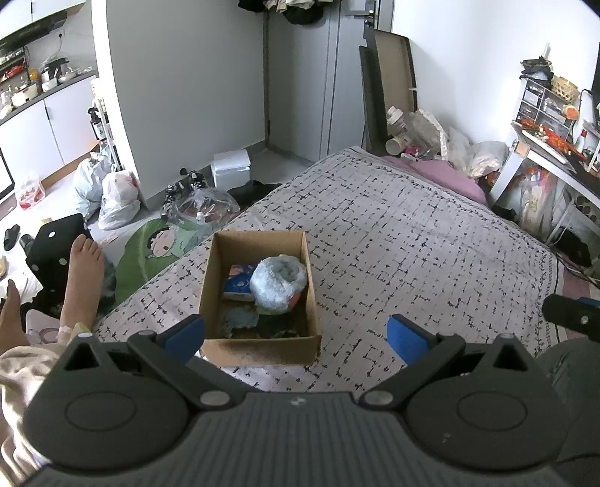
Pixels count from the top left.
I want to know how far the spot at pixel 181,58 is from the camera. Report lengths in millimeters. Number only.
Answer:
1013
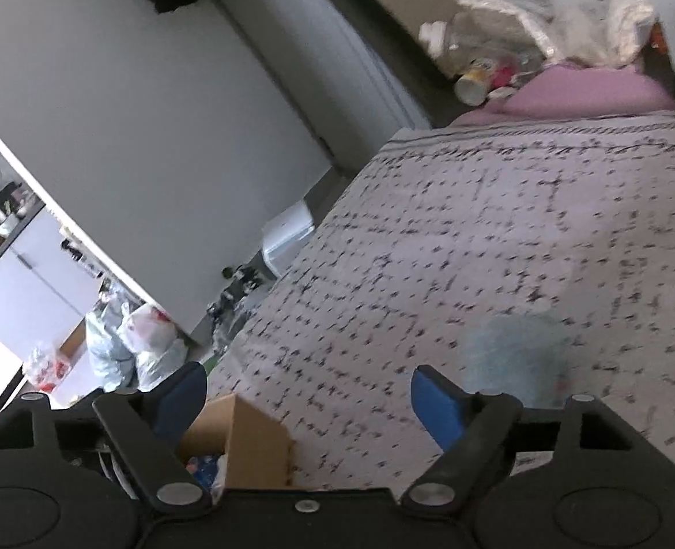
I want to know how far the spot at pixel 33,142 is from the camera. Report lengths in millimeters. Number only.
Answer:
1019
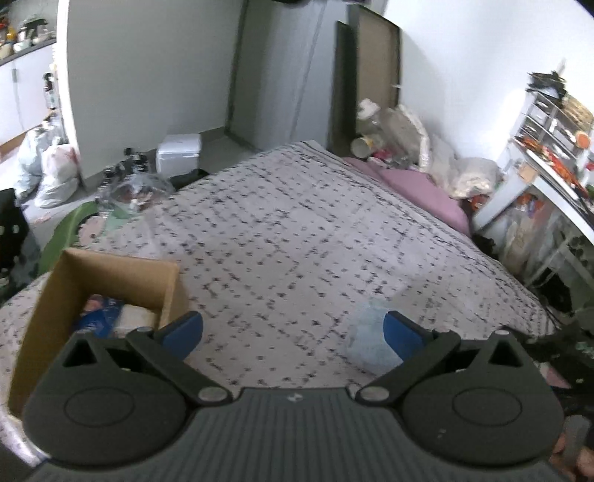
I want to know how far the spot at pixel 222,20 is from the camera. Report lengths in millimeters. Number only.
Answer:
1007
